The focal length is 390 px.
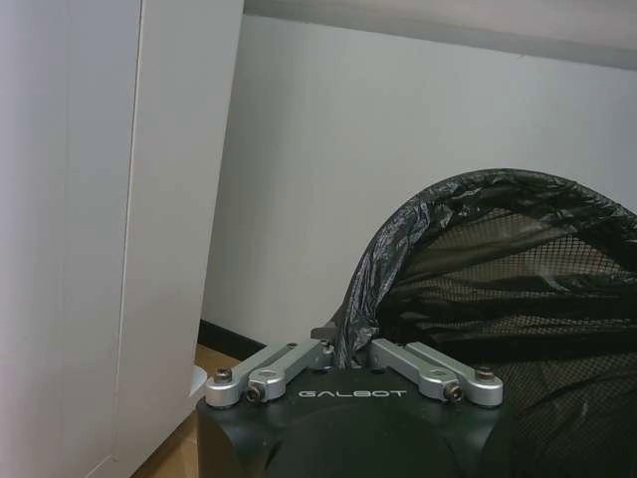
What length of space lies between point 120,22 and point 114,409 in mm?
395

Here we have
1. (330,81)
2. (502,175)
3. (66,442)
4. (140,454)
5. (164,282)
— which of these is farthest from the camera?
(330,81)

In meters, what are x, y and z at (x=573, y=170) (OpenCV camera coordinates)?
(0.371, -0.109, 0.571)

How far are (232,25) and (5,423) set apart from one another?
0.445 metres

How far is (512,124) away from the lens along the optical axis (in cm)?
58.5

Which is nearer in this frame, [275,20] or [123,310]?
[123,310]

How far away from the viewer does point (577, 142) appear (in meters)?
0.563

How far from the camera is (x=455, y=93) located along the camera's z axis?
23.66 inches

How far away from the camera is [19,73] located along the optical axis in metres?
0.247

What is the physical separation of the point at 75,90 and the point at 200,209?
8.79 inches

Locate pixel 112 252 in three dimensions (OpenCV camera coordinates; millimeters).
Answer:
(-198, 7, 370)

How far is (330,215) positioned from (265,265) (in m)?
0.174

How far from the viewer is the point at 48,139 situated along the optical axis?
276mm

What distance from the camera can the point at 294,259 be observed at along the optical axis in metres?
0.759

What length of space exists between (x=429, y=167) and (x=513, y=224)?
418mm

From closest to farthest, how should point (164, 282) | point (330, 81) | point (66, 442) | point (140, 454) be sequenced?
point (66, 442), point (164, 282), point (140, 454), point (330, 81)

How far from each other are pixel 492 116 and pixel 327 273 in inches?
15.01

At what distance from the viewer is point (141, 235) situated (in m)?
0.401

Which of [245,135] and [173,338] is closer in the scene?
[173,338]

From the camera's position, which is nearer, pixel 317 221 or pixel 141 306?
pixel 141 306

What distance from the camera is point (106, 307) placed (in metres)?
0.382

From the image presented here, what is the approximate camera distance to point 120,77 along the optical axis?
12.61 inches

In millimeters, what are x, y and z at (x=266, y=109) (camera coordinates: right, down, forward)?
(-99, -246, 706)
